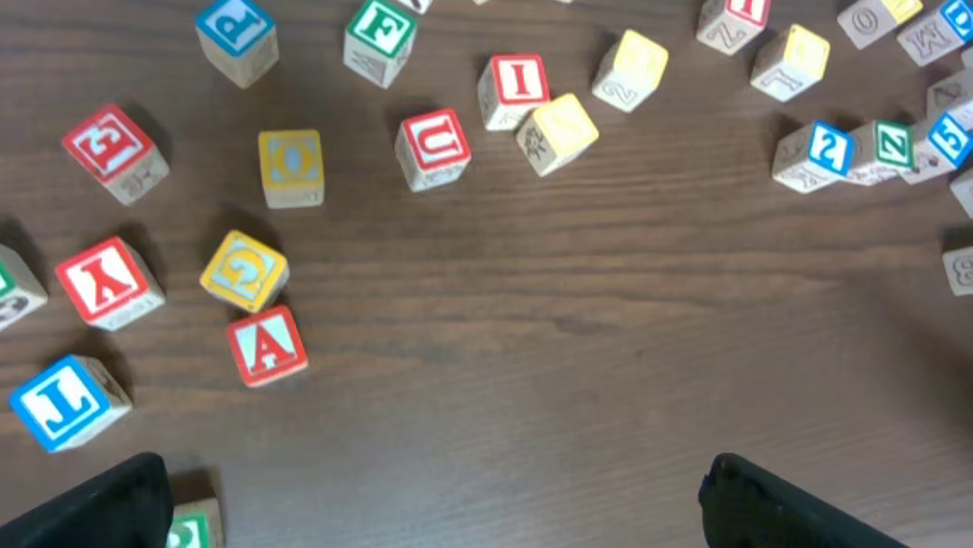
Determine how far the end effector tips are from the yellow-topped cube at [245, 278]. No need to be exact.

19 cm.

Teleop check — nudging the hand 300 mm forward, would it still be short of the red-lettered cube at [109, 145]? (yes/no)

No.

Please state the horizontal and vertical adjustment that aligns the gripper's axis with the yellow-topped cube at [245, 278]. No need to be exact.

Left by 9 cm, then down by 4 cm.

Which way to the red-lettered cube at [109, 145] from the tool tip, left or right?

Left.

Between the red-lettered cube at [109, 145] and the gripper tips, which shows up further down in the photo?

The gripper tips.

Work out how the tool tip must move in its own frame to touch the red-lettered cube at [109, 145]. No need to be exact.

Left by 15 cm, then up by 2 cm, then forward by 19 cm.

